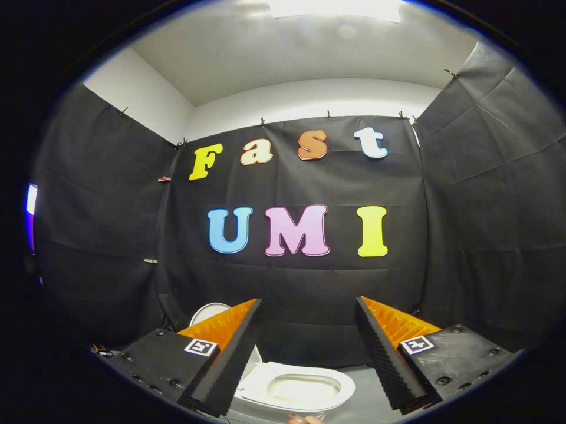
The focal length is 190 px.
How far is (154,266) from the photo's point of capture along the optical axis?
1212 millimetres

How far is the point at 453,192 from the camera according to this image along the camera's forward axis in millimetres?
699

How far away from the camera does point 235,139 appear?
1.448 metres

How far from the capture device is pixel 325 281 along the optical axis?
36.20 inches

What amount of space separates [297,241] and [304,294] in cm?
33.1

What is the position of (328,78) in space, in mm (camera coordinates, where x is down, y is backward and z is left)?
(-2162, -2023, -533)

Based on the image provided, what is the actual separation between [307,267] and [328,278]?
13.0 cm

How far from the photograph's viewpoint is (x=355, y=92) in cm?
177.1

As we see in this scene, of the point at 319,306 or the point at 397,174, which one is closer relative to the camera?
the point at 319,306

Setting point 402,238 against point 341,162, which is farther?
point 341,162

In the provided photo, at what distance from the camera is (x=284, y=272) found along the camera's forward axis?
0.986 metres

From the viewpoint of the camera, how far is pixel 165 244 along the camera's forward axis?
1284mm

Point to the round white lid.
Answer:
(209, 311)

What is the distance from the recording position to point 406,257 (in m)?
0.863

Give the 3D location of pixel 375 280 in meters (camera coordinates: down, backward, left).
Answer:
(0.412, -0.863, -0.474)

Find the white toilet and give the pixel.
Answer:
(295, 388)

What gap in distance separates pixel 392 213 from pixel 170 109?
321.3 centimetres

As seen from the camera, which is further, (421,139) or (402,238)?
(421,139)

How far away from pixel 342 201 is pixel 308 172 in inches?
11.86
